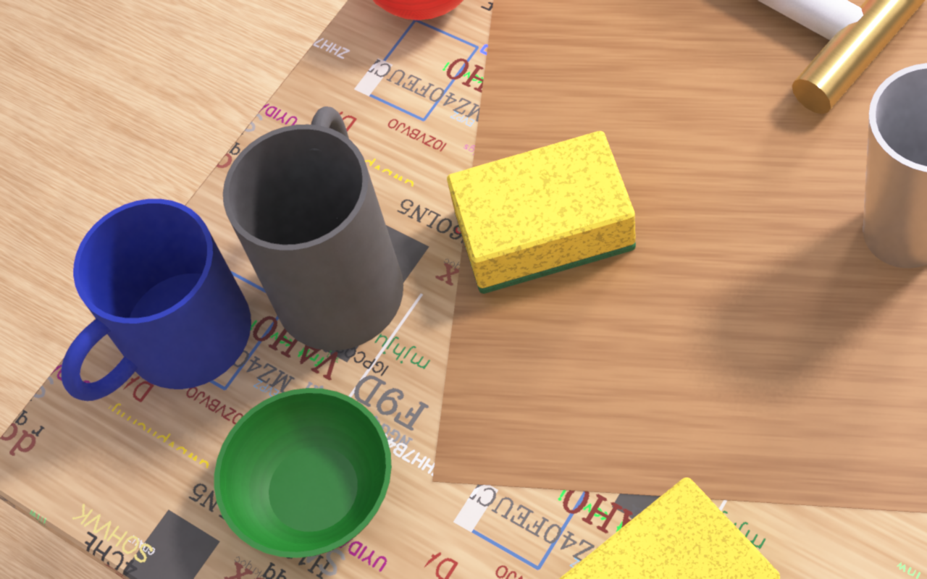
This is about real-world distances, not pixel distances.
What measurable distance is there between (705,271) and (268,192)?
0.247 m

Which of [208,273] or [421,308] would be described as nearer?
[208,273]

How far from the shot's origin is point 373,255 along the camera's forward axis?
0.777 metres

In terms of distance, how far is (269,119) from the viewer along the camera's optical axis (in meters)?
0.915

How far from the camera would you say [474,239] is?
2.658 feet

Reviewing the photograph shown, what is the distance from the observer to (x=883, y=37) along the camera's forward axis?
86.4 cm

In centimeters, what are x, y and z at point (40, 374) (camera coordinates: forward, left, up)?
(171.0, 49.0, -9.9)

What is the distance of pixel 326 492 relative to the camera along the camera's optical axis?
0.789 meters

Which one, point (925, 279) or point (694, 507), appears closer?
point (694, 507)

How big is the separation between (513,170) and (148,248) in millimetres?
210

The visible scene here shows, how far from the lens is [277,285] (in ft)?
2.538

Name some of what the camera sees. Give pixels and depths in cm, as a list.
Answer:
- sponge (542, 212): 81.3 cm

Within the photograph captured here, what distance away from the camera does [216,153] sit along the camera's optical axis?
6.002 ft

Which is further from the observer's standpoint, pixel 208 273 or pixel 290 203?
pixel 290 203

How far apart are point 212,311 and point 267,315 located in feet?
0.211

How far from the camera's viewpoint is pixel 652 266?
83.4 centimetres

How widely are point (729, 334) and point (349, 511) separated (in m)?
0.228

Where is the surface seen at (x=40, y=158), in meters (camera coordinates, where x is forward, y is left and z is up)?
(1.858, 0.532, 0.165)
